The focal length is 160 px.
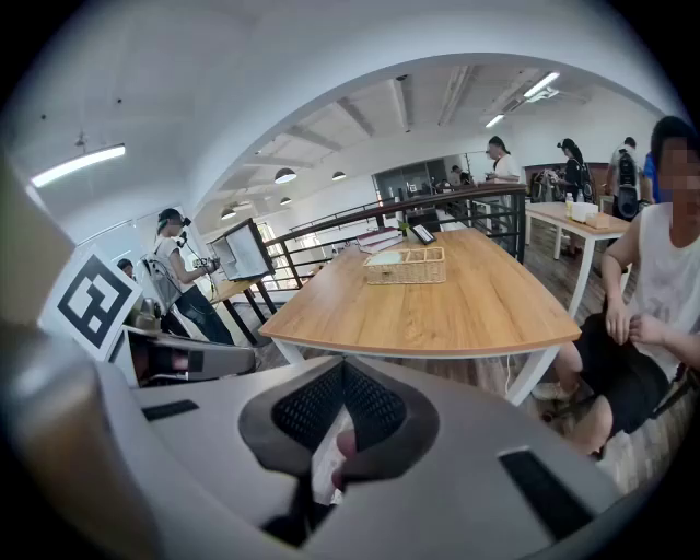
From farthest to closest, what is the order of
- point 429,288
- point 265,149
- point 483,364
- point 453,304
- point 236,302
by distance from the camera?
1. point 265,149
2. point 236,302
3. point 483,364
4. point 429,288
5. point 453,304

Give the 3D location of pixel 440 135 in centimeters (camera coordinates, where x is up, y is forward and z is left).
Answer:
(471.4, 403.9, -301.6)

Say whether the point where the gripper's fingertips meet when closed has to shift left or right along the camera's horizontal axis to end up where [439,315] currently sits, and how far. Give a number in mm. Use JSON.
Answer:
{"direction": "right", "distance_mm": 251}

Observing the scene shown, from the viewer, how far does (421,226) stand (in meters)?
0.954

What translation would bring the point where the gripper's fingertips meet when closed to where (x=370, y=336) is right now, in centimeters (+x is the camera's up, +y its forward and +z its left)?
(-10.6, 31.9, -6.3)

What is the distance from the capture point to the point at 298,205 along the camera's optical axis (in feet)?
21.973

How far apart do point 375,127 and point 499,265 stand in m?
6.361

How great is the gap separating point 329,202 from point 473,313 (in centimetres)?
684.3

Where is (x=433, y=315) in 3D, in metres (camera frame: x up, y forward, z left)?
(-0.106, 0.417, -0.231)

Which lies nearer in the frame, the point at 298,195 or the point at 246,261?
the point at 246,261

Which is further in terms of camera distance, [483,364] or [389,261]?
[483,364]

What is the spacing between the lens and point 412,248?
0.918 meters

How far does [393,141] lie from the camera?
468.2cm

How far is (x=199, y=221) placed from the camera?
3.765m

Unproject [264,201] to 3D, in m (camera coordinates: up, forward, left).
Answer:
(2.957, 5.734, 3.344)

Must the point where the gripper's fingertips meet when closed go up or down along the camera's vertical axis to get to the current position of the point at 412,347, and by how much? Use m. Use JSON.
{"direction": "down", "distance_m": 0.111}

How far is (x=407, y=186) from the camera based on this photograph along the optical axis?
5.443 metres

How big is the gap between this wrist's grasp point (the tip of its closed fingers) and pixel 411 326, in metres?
0.356

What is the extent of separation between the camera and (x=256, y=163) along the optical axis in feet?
12.446

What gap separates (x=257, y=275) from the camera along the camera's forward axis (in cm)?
122.9

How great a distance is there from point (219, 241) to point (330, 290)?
1.303 m

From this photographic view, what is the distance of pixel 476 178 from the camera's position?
13.818ft

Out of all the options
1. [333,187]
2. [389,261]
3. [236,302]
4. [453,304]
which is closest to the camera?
[453,304]

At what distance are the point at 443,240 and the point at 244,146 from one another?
2297mm

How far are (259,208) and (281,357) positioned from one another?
604.9 centimetres

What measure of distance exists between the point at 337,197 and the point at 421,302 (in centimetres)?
658.0

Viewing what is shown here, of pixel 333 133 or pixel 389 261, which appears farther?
pixel 333 133
